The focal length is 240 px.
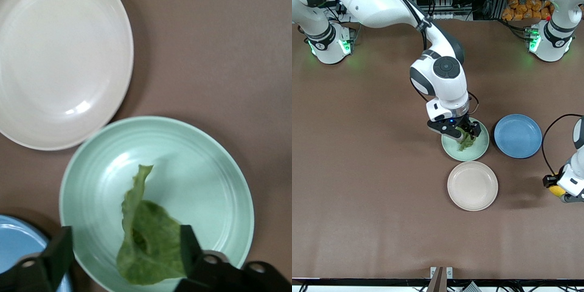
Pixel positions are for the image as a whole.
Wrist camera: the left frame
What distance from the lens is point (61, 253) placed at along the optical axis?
13.0cm

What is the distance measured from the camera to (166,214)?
0.238 meters

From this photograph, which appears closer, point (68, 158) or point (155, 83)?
point (155, 83)

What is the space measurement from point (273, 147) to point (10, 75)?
0.975ft

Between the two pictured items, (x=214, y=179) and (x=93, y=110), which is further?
(x=93, y=110)

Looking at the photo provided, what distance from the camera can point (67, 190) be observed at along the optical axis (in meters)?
0.247

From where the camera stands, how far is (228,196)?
22.5 centimetres

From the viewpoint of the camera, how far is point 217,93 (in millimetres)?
236

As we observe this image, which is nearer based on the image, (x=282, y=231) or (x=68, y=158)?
(x=282, y=231)

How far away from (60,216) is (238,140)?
198mm

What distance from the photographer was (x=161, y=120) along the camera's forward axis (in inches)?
8.70

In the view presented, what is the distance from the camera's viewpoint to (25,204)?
291mm

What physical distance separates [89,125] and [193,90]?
0.371ft

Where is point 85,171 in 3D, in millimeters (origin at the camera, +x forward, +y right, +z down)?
(250, -65, 28)

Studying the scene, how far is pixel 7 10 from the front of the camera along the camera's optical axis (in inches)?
10.24

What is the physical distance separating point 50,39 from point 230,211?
0.856 ft

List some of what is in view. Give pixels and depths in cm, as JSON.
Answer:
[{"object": "mint-green plate", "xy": [214, 176], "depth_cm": 22.7}, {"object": "lettuce", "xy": [147, 243], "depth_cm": 21.6}]

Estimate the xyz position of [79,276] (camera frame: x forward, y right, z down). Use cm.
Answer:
(28.1, -8.1, 15.7)
